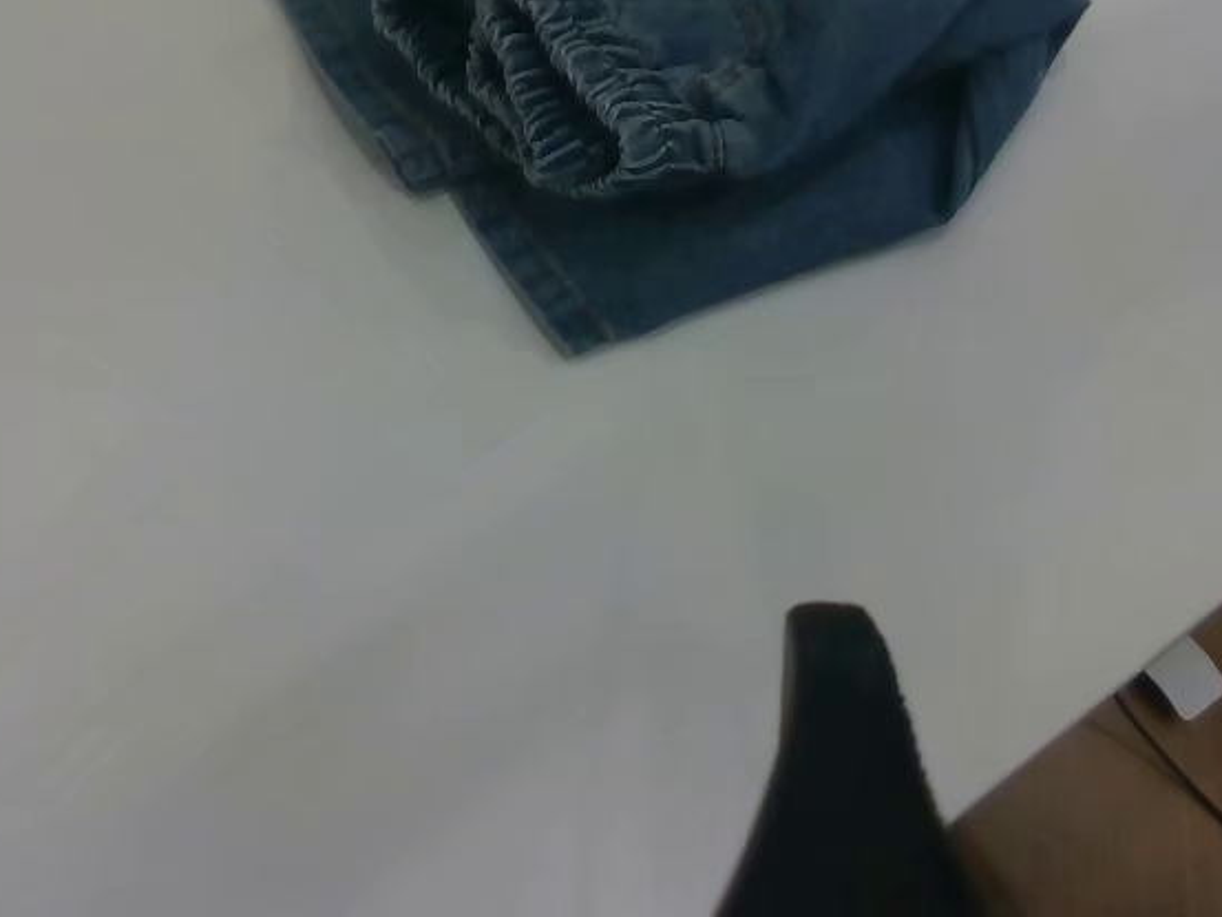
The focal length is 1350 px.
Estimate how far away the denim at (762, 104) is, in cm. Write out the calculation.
True size ≈ 28.0 cm
Endpoints: (339, 104), (1028, 104)
Size in the image = 1028 - 339 = 689 px
Depth = focal length * true size / size in the image = 1350 * 28.0 / 689 = 54.9 cm
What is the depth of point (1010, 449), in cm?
50.1
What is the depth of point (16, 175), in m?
0.546
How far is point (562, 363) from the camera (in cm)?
51.3
